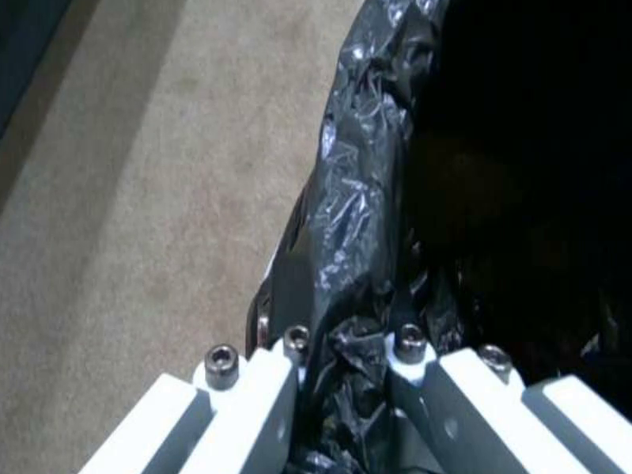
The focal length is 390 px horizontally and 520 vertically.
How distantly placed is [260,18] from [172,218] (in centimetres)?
34.3

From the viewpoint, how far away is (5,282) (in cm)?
47.7

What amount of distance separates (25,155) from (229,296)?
345 millimetres

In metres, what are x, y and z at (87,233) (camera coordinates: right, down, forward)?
(-0.318, -0.004, 0.519)

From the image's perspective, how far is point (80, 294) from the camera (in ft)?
1.60

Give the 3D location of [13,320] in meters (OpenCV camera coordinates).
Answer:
(-0.382, 0.079, 0.462)

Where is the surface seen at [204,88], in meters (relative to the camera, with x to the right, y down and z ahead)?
(-0.186, -0.186, 0.637)

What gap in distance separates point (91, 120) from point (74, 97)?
0.148 feet

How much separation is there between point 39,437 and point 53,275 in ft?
0.51

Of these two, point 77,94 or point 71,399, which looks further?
point 77,94

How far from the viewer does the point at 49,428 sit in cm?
42.6

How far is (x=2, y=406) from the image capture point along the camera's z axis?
16.78 inches

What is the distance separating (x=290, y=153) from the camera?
2.032 ft

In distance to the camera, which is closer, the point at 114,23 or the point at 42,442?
the point at 42,442

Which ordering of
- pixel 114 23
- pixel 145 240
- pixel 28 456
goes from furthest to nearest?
pixel 114 23 → pixel 145 240 → pixel 28 456

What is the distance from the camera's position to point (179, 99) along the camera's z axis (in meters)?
0.62

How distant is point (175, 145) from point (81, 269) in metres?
0.19

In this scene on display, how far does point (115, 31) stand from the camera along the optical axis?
25.53 inches

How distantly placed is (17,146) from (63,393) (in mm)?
297

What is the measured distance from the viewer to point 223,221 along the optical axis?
1.835ft

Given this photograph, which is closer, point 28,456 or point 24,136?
point 28,456

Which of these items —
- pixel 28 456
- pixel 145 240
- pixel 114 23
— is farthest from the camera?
pixel 114 23

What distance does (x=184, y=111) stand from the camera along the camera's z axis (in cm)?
61.5
